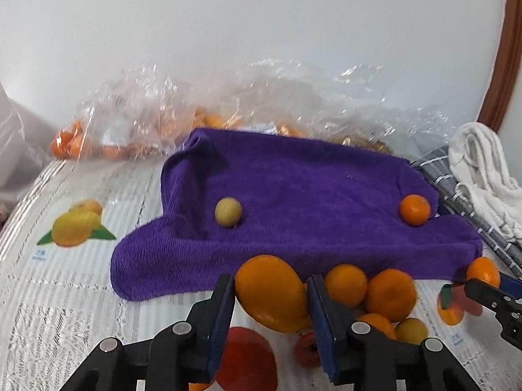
Prompt: Give me the depth of the yellow-green fruit at pixel (410, 330).
A) 146 mm
B) 72 mm
Response: A

Prompt: what is distance of the purple towel at pixel (320, 205) to the camera
A) 129 mm
B) 89 mm
C) 187 mm
D) 271 mm
Response: D

Prompt: Distance of the oval orange fruit at pixel (390, 297) from the lens?
A) 79 mm
B) 111 mm
C) 156 mm
Response: C

Prompt: how far the purple towel at pixel (320, 205) from the yellow-green fruit at pixel (410, 330)
A) 256 mm
B) 66 mm
C) 104 mm
D) 163 mm
Response: D

Prompt: Across, is the small yellowish round fruit at pixel (228, 213) bigger than 10 mm?
A) No
B) Yes
Response: B

Prompt: From the camera, how far is the small yellowish round fruit at pixel (228, 213)?
A) 209 mm
B) 138 mm
C) 315 mm
D) 92 mm
Response: A

